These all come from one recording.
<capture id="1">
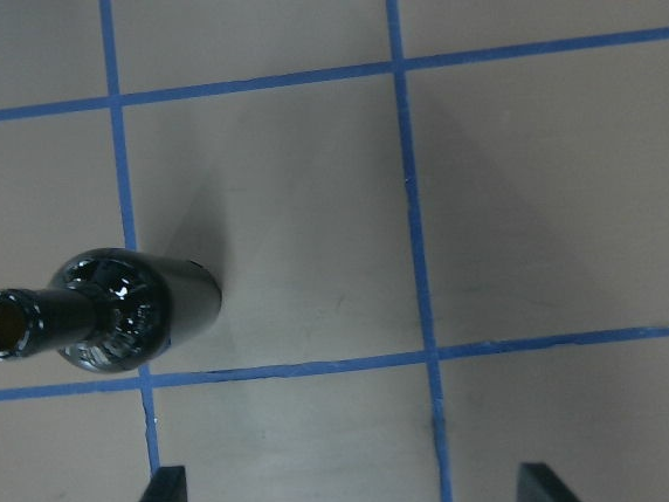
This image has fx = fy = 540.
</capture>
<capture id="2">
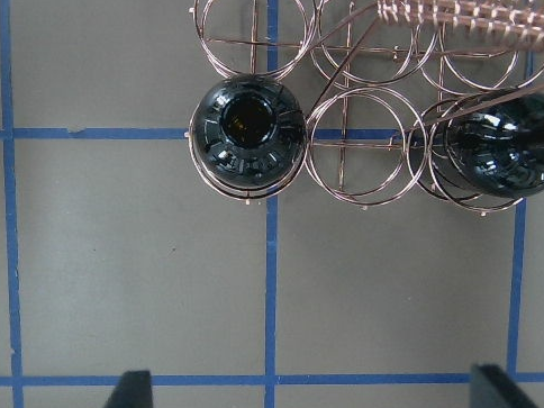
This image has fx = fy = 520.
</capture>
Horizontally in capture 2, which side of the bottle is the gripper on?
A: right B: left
B: left
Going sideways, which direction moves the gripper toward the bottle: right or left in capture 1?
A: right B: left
B: left
